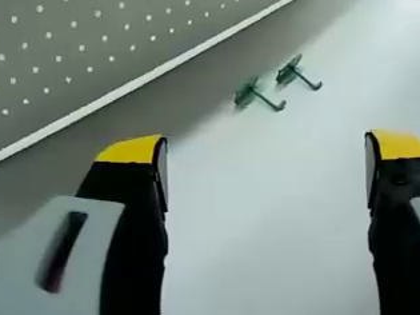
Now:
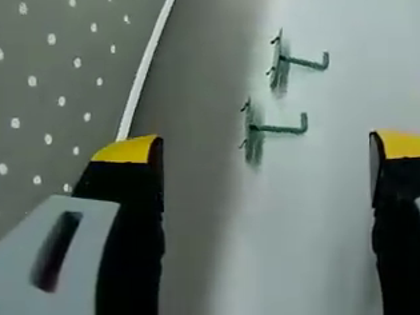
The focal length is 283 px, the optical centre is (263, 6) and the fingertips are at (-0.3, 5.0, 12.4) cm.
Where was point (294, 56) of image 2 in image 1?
[301, 73]
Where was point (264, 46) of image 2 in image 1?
[287, 59]
